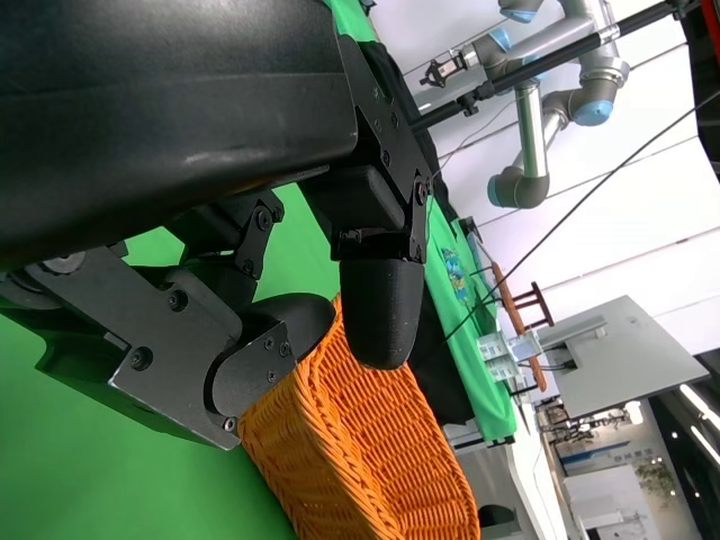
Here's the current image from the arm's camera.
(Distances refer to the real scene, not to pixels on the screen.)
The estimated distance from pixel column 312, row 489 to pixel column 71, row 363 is 235 mm.
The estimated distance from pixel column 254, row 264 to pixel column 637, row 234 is 1954 mm.
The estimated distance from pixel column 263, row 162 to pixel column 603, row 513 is 6279 mm.
